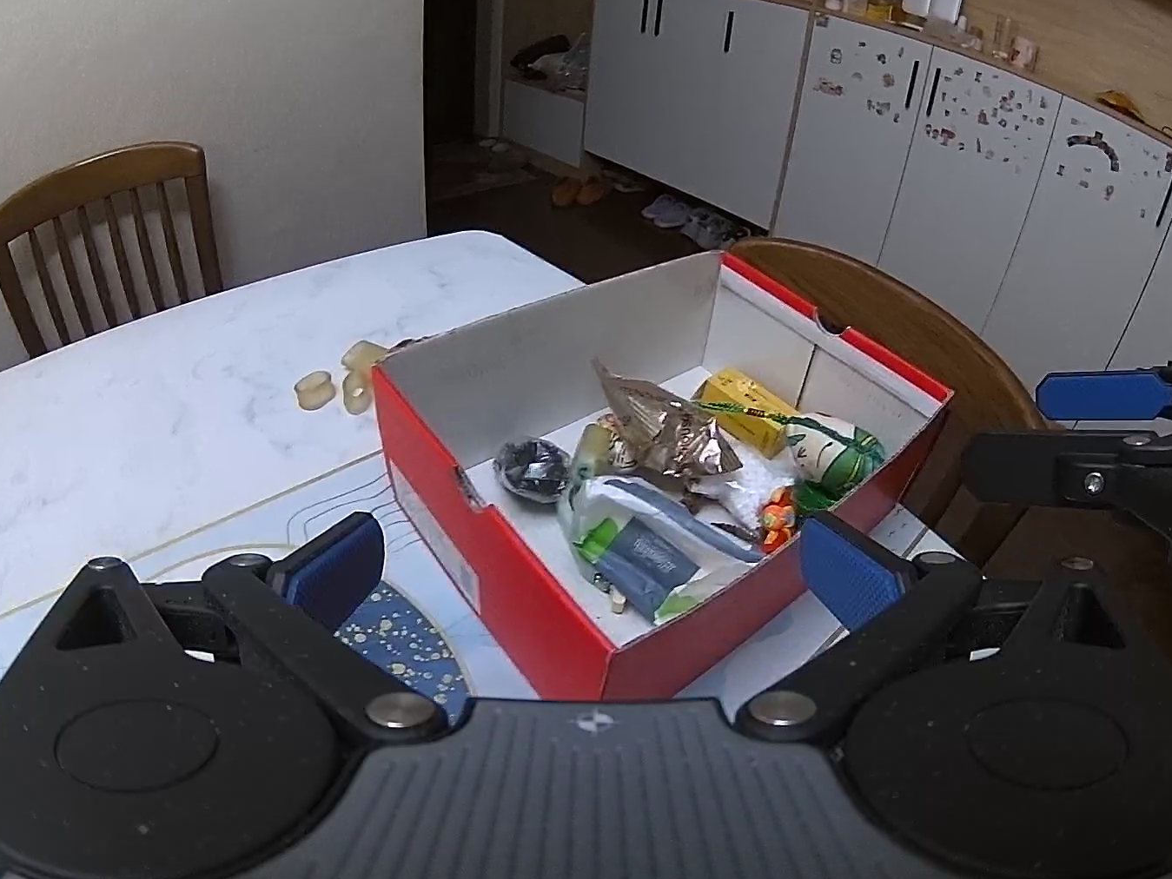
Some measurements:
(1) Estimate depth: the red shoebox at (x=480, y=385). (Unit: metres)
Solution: 0.402
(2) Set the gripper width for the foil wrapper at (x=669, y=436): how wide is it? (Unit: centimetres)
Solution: 4.7
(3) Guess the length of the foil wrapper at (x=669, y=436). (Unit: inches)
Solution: 3.5
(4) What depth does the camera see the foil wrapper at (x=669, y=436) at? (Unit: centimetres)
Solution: 38.4
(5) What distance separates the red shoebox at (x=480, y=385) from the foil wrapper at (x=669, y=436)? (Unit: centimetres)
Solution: 12.0
